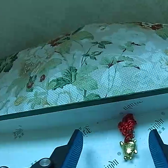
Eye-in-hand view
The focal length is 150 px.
does the white tray at <165, 96> exceed 7 cm in distance from the camera
A: No
B: Yes
B
I'd like the distance from the camera to the spot at <125, 138>.
A: 12.2 cm
B: 20.0 cm
C: 7.4 cm
A
From this vantage point, how far off is the spot at <85, 8>?
A: 14.7 cm
B: 61.2 cm
C: 30.0 cm
C
For this image, determine the depth of the spot at <131, 13>.
A: 9.0 cm
B: 13.6 cm
C: 31.5 cm
D: 20.7 cm
C
What's the z-distance of the spot at <42, 111> from the camera?
A: 9.2 cm
B: 13.2 cm
C: 6.4 cm
B
Looking at this photo, what's the depth of the spot at <35, 143>?
A: 7.5 cm
B: 2.0 cm
C: 3.9 cm
D: 14.7 cm
D
Between the spot at <28, 153> and the spot at <75, 149>, which is further from where the shot was taken?
A: the spot at <28, 153>
B: the spot at <75, 149>
A
How far from the spot at <125, 138> is the white tray at <165, 96>?
A: 10.0 cm
B: 5.1 cm
C: 19.5 cm
D: 2.6 cm
B
